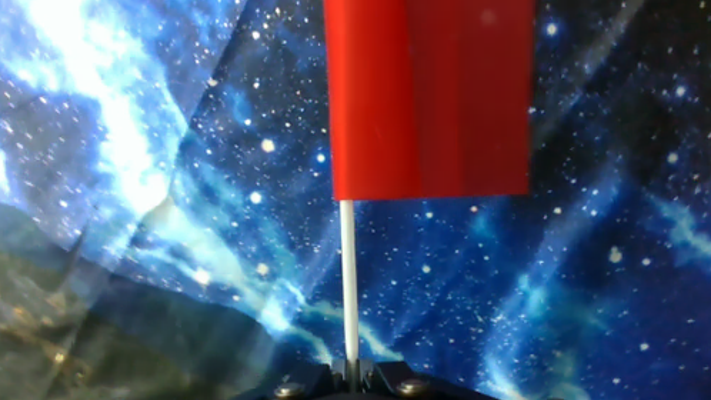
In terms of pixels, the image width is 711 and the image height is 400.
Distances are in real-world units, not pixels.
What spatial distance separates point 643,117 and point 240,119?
25.9 centimetres

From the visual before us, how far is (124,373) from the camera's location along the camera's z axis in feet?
1.69

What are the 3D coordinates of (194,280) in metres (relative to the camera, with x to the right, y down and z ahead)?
(-0.120, 0.060, 0.483)

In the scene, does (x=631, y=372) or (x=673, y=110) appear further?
(x=631, y=372)

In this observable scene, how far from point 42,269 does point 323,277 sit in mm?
230

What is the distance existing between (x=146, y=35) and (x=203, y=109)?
0.210 feet

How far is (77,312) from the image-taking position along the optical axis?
1.682 ft

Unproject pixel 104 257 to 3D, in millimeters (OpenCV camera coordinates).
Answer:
(-191, 44, 496)

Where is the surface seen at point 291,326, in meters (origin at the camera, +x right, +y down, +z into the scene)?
(-0.046, 0.092, 0.472)

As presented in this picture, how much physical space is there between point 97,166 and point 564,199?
33.2 cm

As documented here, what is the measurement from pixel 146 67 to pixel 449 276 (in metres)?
0.26

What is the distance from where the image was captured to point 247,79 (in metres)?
0.44

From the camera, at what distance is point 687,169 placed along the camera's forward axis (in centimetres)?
38.5

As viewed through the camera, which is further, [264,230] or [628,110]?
[264,230]

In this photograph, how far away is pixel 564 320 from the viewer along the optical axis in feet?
1.39

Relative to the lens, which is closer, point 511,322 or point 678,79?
point 678,79

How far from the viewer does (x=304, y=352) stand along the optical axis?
474mm

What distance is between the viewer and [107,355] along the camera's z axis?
515mm

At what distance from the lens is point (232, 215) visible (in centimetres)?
46.4

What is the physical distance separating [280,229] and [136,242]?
115 millimetres

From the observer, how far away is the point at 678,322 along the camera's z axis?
15.98 inches
